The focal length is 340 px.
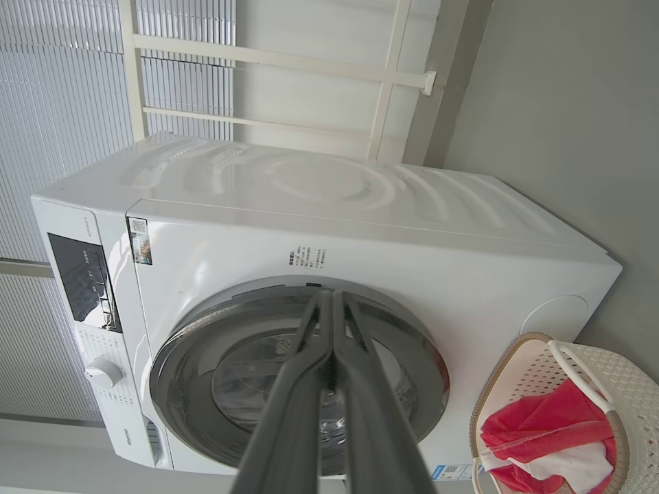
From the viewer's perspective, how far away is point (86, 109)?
1332 mm

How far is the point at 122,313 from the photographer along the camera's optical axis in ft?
1.555

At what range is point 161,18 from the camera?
1.204 metres

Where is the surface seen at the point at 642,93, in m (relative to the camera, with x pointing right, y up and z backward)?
(0.472, 0.232, -0.519)

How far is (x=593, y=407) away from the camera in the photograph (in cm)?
45.5

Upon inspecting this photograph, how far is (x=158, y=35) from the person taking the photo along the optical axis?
1.225 m

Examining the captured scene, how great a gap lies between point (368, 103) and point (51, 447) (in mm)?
2697

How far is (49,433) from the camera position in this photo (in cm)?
201.2

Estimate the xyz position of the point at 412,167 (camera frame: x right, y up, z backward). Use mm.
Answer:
(200, 195, -852)

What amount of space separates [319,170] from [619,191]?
508 millimetres

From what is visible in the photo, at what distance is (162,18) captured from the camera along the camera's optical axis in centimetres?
120.4

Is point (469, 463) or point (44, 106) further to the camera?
point (44, 106)

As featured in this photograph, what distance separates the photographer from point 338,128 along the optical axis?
1413 millimetres

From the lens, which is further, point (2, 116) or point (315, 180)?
point (2, 116)

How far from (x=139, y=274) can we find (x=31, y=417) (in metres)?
2.673

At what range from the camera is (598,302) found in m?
0.509

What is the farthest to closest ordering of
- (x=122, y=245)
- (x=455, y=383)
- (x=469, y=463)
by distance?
(x=469, y=463), (x=455, y=383), (x=122, y=245)

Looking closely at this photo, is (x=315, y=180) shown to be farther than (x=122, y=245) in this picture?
Yes

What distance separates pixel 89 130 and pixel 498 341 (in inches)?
64.00

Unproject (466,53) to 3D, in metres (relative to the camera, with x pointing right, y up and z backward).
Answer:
(0.413, 0.588, -1.068)

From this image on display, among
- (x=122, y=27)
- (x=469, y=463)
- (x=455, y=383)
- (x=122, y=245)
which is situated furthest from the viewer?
(x=122, y=27)

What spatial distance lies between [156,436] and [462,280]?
2.093ft

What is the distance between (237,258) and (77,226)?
19.8 centimetres
